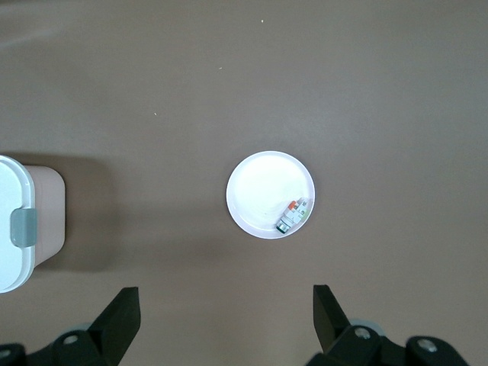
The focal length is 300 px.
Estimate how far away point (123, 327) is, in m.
0.13
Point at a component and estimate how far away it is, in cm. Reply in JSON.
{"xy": [293, 215], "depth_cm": 61.4}
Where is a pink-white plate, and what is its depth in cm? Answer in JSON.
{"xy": [263, 191], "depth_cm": 63.0}
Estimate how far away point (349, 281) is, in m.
0.64
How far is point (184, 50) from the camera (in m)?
0.61
